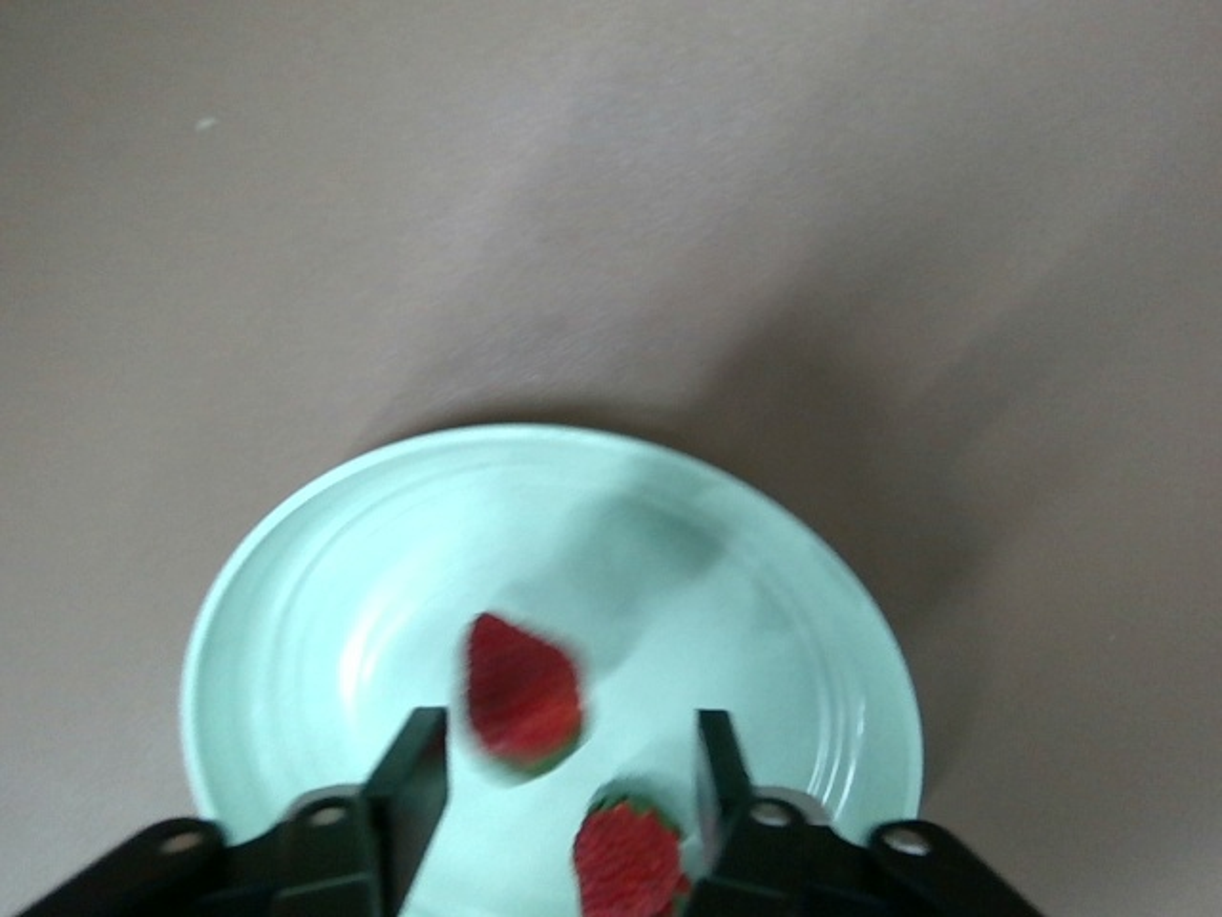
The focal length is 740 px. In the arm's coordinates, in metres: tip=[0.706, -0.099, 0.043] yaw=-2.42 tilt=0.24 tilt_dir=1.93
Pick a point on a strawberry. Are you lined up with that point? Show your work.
Strawberry: at (524, 702)
Going straight down, the gripper lands at: (585, 677)
Error right in the picture ≈ -0.014 m
Error up in the picture ≈ -0.001 m
Picture right, in the arm's axes = (cos(yaw), sin(yaw)) = (cos(-2.42), sin(-2.42)) = (-0.751, -0.661)
Picture up, in the arm's axes = (-sin(yaw), cos(yaw)) = (0.661, -0.751)
Move = error right × picture right + error up × picture up = -0.014 × (-0.751, -0.661) + (-0.001) × (0.661, -0.751) = (0.010, 0.010) m
Goal = tip + move = (0.706, -0.099) + (0.010, 0.010) = (0.716, -0.089) m
Distance to move = √(0.010² + 0.010²) = 0.014 m
Lined up (within 0.02 m)? 0.014 < 0.02, so yes
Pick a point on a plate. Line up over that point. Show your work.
Plate: at (694, 597)
Going straight down, the gripper lands at: (585, 677)
Error right in the picture ≈ 0.028 m
Error up in the picture ≈ 0.014 m
Picture right, in the arm's axes = (cos(yaw), sin(yaw)) = (cos(-2.42), sin(-2.42)) = (-0.751, -0.661)
Picture up, in the arm's axes = (-sin(yaw), cos(yaw)) = (0.661, -0.751)
Move = error right × picture right + error up × picture up = 0.028 × (-0.751, -0.661) + 0.014 × (0.661, -0.751) = (-0.012, -0.029) m
Goal = tip + move = (0.706, -0.099) + (-0.012, -0.029) = (0.694, -0.128) m
Distance to move = √((-0.012)² + (-0.029)²) = 0.031 m
Lined up before the move (within 0.02 m)? 0.031 ≥ 0.02, so no
